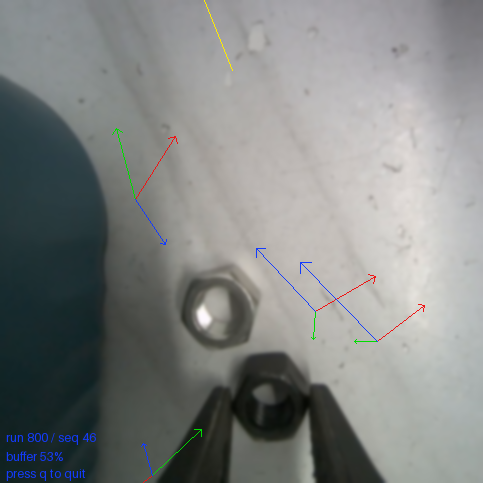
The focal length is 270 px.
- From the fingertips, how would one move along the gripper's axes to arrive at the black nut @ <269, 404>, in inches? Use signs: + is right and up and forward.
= (0.1, -0.2, 0.0)
